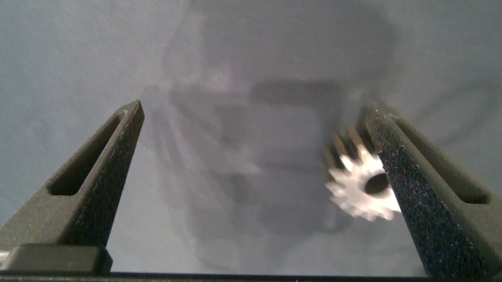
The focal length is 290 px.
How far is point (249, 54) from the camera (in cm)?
13.3
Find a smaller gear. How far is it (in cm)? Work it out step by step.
Pixel: (359, 187)
Endpoints: (336, 134), (373, 219)
Size in the image = sqrt((373 - 336)**2 + (219 - 134)**2) = 93 px
Real size ~ 4.7 cm
Distance from the camera = focal length * real size / size in the image = 290 * 4.7 / 93 = 14.7 cm
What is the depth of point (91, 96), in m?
0.151
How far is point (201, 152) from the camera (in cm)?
16.2
